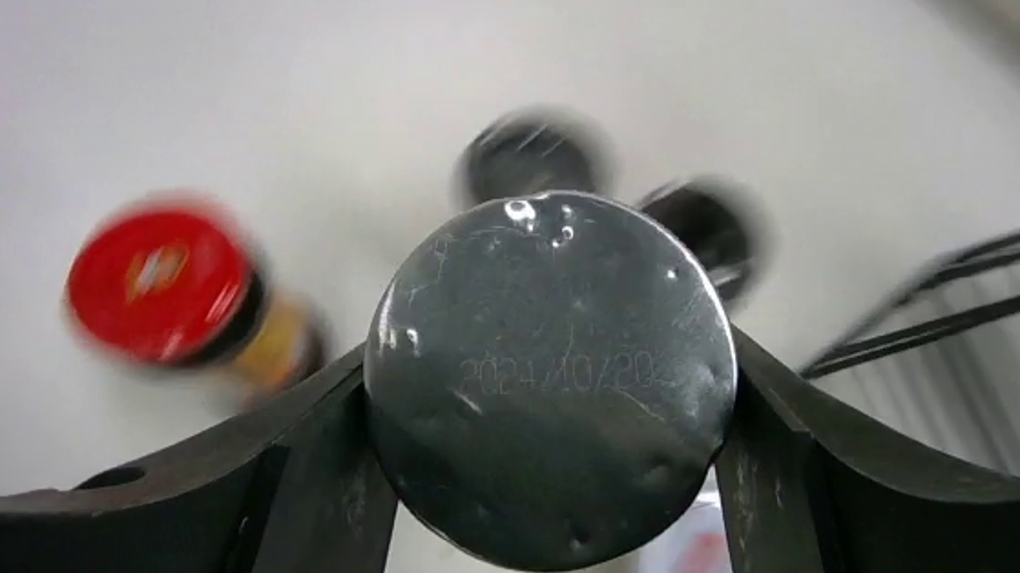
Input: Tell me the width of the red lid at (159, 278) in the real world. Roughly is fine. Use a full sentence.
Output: Side to side, the width of the red lid at (159, 278) is about 2 in.
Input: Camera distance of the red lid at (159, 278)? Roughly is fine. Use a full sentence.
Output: The red lid at (159, 278) is at a depth of 10 in.
